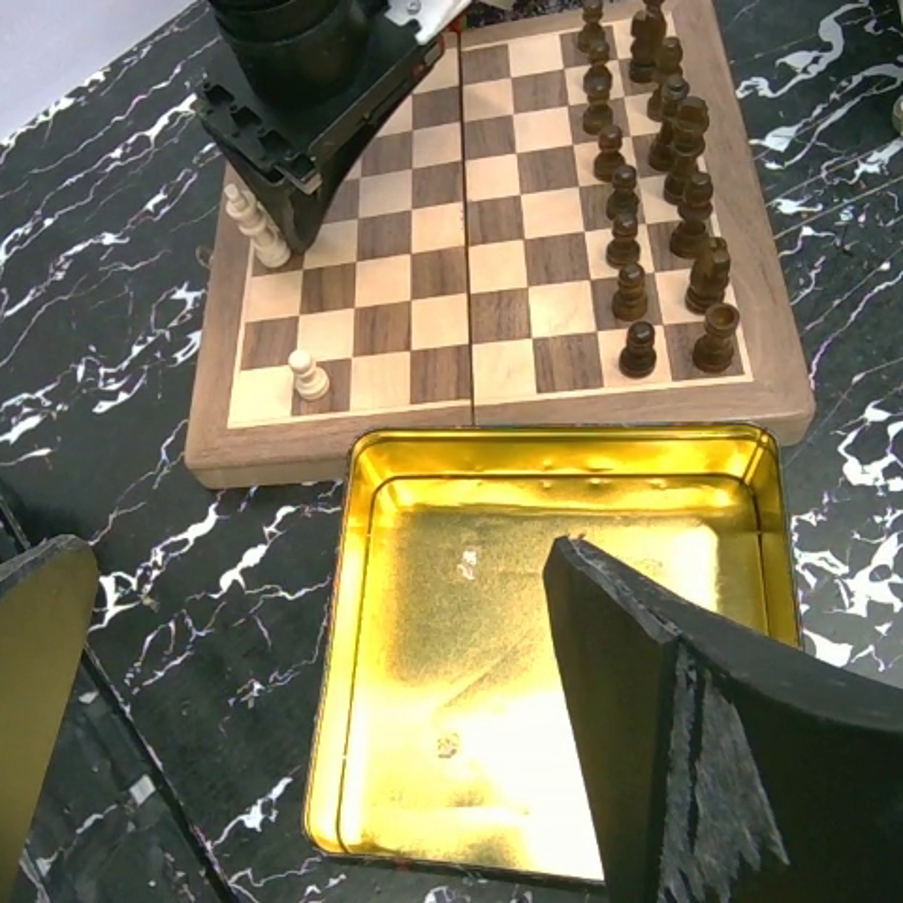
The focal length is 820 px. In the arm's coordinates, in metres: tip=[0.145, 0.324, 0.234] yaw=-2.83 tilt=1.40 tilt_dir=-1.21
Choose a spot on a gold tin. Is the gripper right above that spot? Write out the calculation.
Gold tin: at (446, 779)
Spot straight below the gripper: (474, 759)
Error right in the image ≈ -0.012 m
Error up in the image ≈ -0.007 m
Image right, in the arm's axes = (cos(yaw), sin(yaw)) = (cos(-2.83), sin(-2.83)) = (-0.952, -0.307)
Image up, in the arm's axes = (-sin(yaw), cos(yaw)) = (0.307, -0.952)
Move = error right · image right + error up · image up = -0.012 · (-0.952, -0.307) + (-0.007) · (0.307, -0.952) = (0.009, 0.010) m
Goal = tip + move = (0.145, 0.324) + (0.009, 0.010) = (0.154, 0.334) m
Length of the move = √(0.009² + 0.010²) = 0.013 m
Lined up (within 0.02 m)? 0.013 < 0.02, so yes
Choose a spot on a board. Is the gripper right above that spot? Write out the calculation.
Board: at (441, 300)
Spot straight below the gripper: (474, 759)
Error right in the image ≈ 0.005 m, ignoring height (the point only appears left of the landing spot because of the viewpoint)
Error up in the image ≈ 0.215 m
Image right, in the arm's axes = (cos(yaw), sin(yaw)) = (cos(-2.83), sin(-2.83)) = (-0.952, -0.307)
Image up, in the arm's axes = (-sin(yaw), cos(yaw)) = (0.307, -0.952)
Move = error right · image right + error up · image up = 0.005 · (-0.952, -0.307) + 0.215 · (0.307, -0.952) = (0.061, -0.206) m
Goal = tip + move = (0.145, 0.324) + (0.061, -0.206) = (0.206, 0.118) m
Length of the move = √(0.061² + (-0.206)²) = 0.215 m
Lined up (within 0.02 m)? 0.215 ≥ 0.02, so no
